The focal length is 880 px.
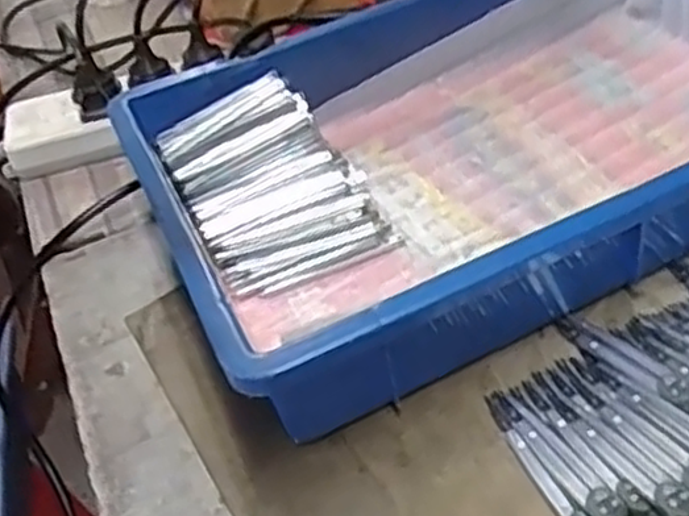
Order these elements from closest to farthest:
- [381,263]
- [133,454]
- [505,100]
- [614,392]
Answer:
[614,392], [133,454], [381,263], [505,100]

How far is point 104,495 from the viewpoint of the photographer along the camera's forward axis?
17.44 inches

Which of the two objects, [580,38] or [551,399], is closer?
[551,399]

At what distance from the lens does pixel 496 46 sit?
0.650m

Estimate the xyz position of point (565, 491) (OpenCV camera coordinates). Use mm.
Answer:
(99, 104, 387)

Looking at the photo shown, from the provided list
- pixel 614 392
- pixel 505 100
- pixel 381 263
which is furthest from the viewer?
pixel 505 100

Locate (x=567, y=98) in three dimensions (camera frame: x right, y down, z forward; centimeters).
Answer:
(16.0, -11.5, 61.3)

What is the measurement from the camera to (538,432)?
41.6 cm

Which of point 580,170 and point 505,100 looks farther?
point 505,100

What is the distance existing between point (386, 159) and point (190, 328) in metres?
0.175

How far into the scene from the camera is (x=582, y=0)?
2.131 feet

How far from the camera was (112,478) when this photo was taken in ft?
1.491

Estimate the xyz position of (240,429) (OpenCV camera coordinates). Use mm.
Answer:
(-52, 86, 456)

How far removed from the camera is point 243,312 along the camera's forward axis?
1.685ft

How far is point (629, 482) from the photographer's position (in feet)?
1.226

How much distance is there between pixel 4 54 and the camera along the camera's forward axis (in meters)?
0.800

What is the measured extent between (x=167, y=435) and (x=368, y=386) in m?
0.112

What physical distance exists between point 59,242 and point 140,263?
0.056 metres

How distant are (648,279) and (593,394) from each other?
9.5 cm

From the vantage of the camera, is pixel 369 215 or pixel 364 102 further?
pixel 364 102

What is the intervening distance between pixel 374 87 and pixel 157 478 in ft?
1.037

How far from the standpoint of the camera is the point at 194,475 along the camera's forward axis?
0.444 meters

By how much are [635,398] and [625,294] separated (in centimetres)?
8.5
